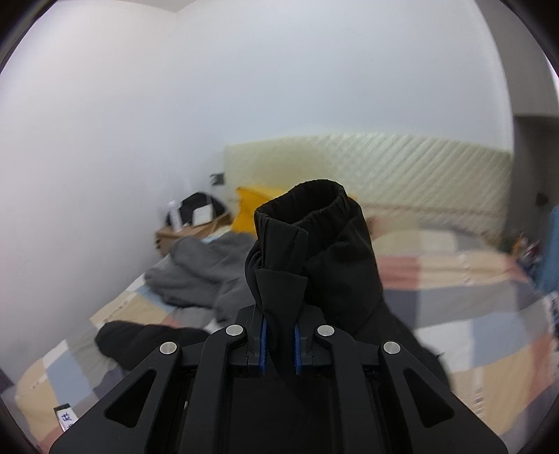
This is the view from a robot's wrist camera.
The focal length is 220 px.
I need to know: is pixel (290, 308) over 20 cm from the camera?

No.

I need to know: is pixel (261, 120) over 200 cm from the camera?

No.

I need to know: is pixel (171, 171) over 260 cm from the camera?

No.

I need to know: is pixel (188, 252) over 100 cm from the camera?

No.

I need to know: is pixel (432, 146) over 200 cm from the camera?

No.

